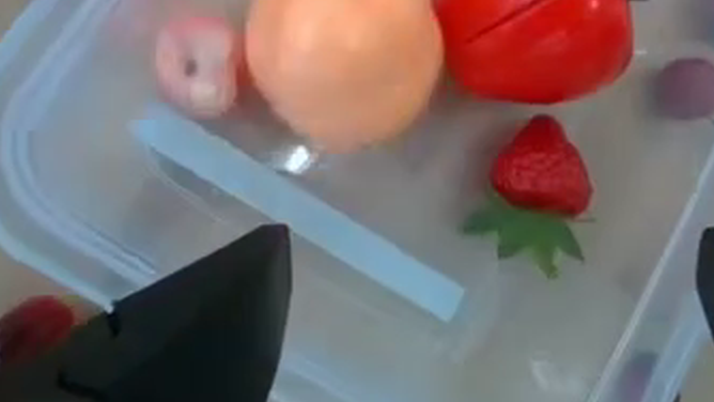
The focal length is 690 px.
the pink ball-shaped fruit at (689, 86) horizontal side vs hand:
right
the red strawberry at (541, 182) horizontal side vs hand:
right
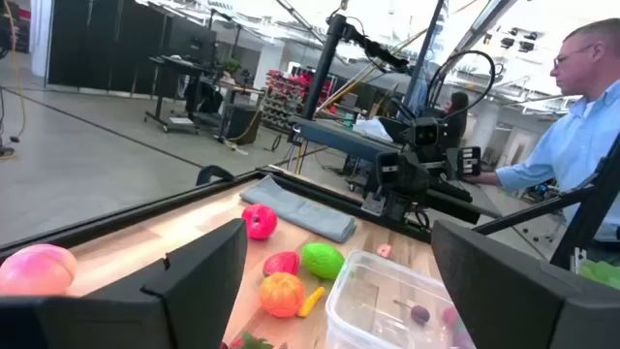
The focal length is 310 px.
the pink ball at (59, 253) horizontal side vs hand:
left
the red strawberry at (283, 262) horizontal side vs hand:
left
